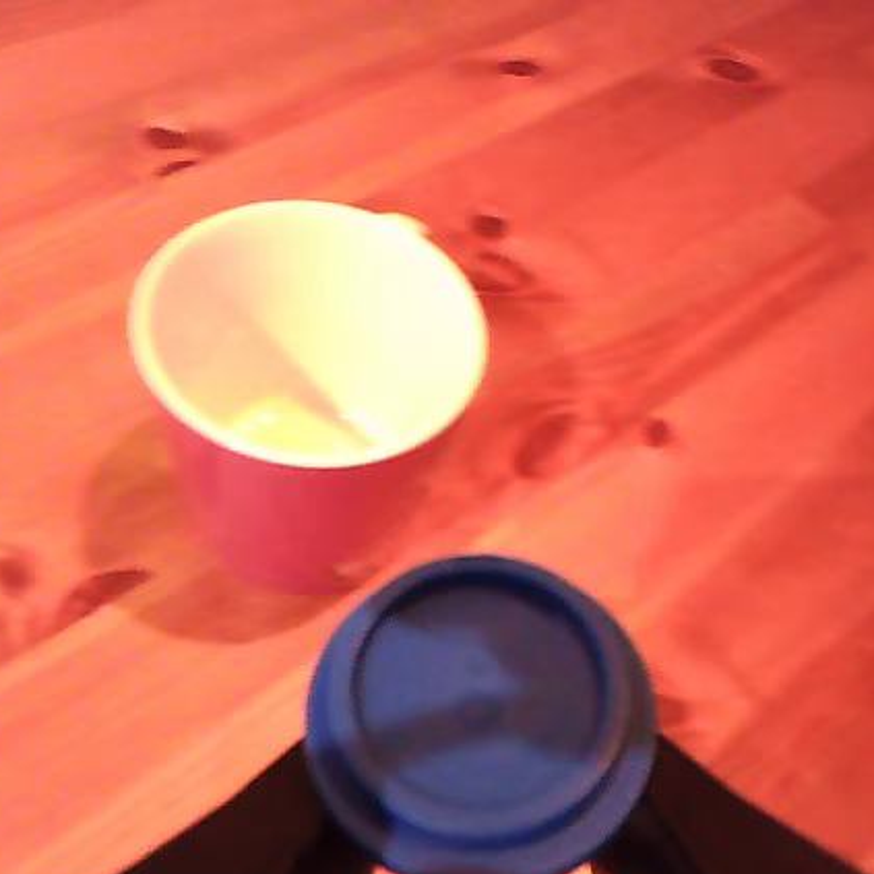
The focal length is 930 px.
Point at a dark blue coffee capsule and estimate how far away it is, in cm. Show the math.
Position in the image: (480, 709)
Opposite edges: (306, 722), (653, 722)
Size in the image = 653 - 306 = 347 px
True size ≈ 3.5 cm
Distance = focal length · true size / size in the image = 930 · 3.5 / 347 = 9.4 cm
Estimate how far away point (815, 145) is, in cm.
43.1
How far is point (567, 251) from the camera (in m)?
0.367
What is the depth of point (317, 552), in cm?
24.2
